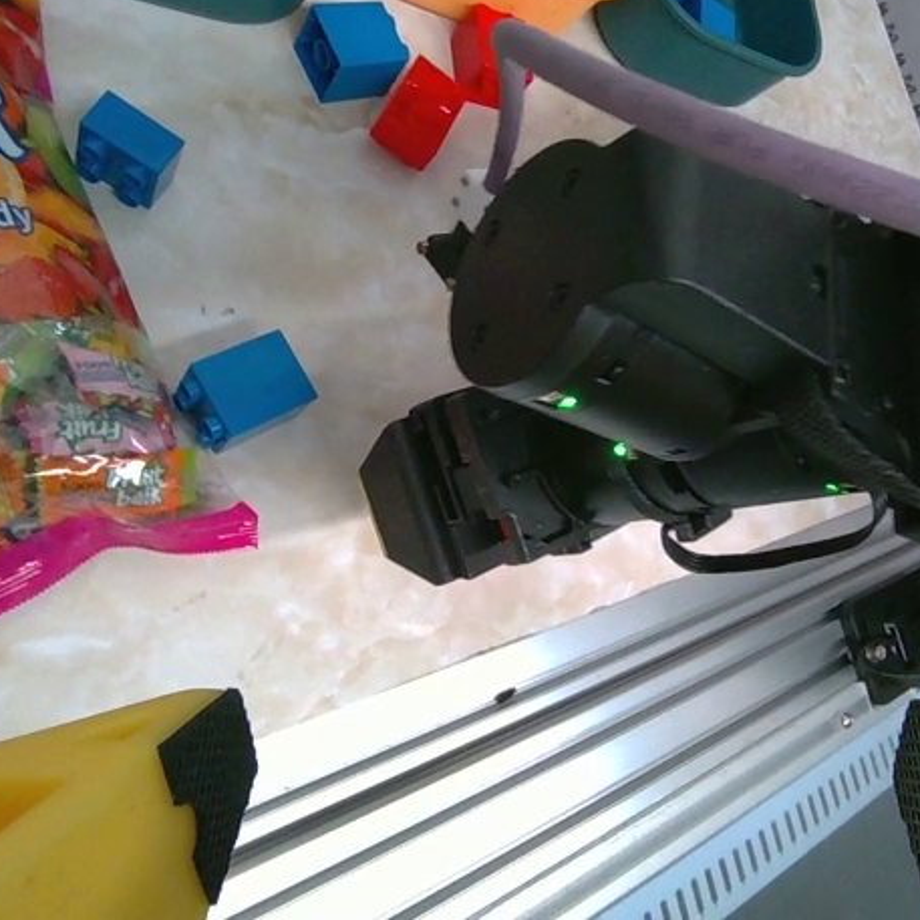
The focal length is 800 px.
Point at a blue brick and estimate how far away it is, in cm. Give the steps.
Location: (248, 387)
Endpoints: (186, 415), (298, 364)
Size in pixels = sqrt((298 - 186)^2 + (415 - 364)^2) = 123 px
Actual size: about 4.6 cm
Distance from the camera = focal length * actual size / size in pixels = 800 * 4.6 / 123 = 29.9 cm
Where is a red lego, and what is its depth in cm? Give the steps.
Location: (413, 125)
Endpoints: (393, 97), (448, 131)
Size in pixels = sqrt((448 - 393)^2 + (131 - 97)^2) = 65 px
Actual size: about 3.0 cm
Distance from the camera = focal length * actual size / size in pixels = 800 * 3.0 / 65 = 36.9 cm
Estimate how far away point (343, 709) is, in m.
0.328
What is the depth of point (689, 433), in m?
0.180
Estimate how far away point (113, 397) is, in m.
0.270
